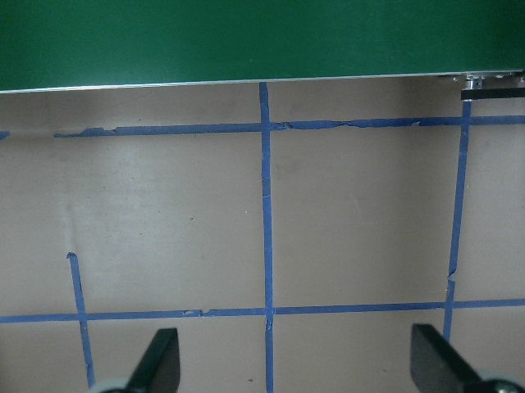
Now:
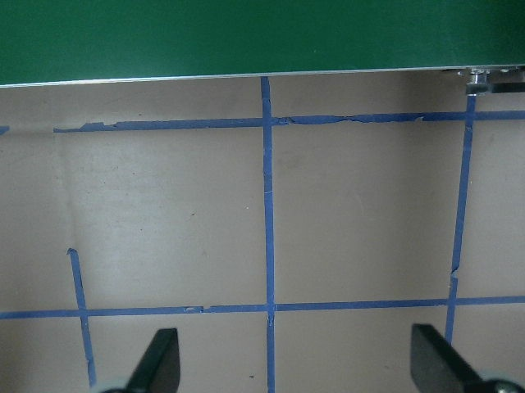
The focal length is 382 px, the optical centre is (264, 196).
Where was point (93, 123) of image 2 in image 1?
[93, 128]
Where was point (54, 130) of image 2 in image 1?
[54, 135]
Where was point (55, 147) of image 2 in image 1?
[55, 152]
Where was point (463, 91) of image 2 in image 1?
[458, 96]
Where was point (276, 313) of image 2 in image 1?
[274, 316]
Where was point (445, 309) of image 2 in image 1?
[443, 313]
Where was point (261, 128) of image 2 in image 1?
[259, 133]
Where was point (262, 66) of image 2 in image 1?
[261, 72]
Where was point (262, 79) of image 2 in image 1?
[260, 84]
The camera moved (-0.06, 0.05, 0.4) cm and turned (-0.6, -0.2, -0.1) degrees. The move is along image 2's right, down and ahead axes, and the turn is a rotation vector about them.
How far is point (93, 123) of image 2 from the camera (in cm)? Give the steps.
In image 1: (93, 128)
Lens distortion: small
Without the rotation = (93, 128) rotated by (0.6, 0.2, 0.1) degrees = (94, 124)
Shift in x = 94 − 93 = 1 px, too small to triangulate
Depth ≈ 44.4 cm
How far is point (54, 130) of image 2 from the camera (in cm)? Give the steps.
In image 1: (54, 135)
Lens distortion: small
Without the rotation = (54, 135) rotated by (0.6, 0.2, 0.1) degrees = (55, 131)
Shift in x = 55 − 54 = 1 px, too small to triangulate
Depth ≈ 44.5 cm
